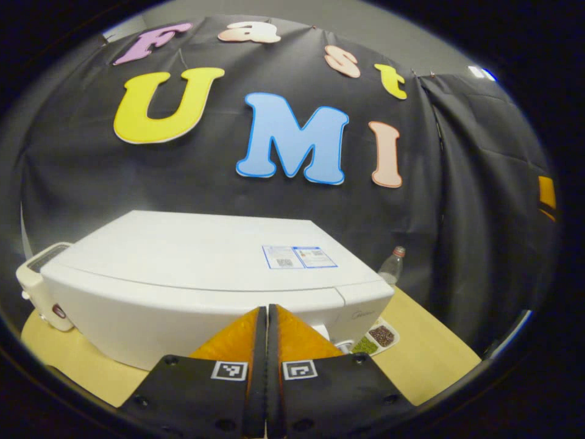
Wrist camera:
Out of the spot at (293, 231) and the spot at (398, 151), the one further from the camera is the spot at (398, 151).
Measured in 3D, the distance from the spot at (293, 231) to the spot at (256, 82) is 53.9cm.
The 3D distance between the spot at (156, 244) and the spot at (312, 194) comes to 49.9cm.
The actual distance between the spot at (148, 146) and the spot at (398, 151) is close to 91.6cm.
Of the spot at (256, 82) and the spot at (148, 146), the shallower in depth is the spot at (148, 146).
